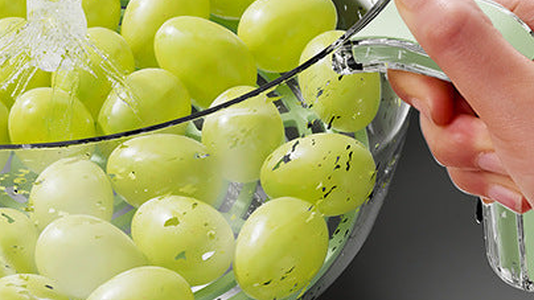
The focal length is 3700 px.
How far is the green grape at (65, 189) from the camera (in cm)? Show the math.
Endpoints: (29, 195), (114, 195)
Physical size ≈ 2.1 cm
Size in the image = 114 − 29 = 85 px
Depth = focal length × physical size / size in the image = 3700 × 2.1 / 85 = 91.4 cm
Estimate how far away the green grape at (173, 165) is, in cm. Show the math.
Endpoints: (106, 170), (219, 169)
Physical size ≈ 2.7 cm
Size in the image = √((219 − 106)² + (170 − 169)²) = 113 px
Depth = focal length × physical size / size in the image = 3700 × 2.7 / 113 = 88.4 cm
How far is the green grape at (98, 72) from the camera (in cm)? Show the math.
Endpoints: (122, 36), (76, 96)
Physical size ≈ 2.0 cm
Size in the image = √((122 − 76)² + (96 − 36)²) = 76 px
Depth = focal length × physical size / size in the image = 3700 × 2.0 / 76 = 97.4 cm
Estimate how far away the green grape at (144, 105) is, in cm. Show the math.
Endpoints: (97, 119), (191, 101)
Physical size ≈ 2.5 cm
Size in the image = √((191 − 97)² + (119 − 101)²) = 96 px
Depth = focal length × physical size / size in the image = 3700 × 2.5 / 96 = 96.4 cm
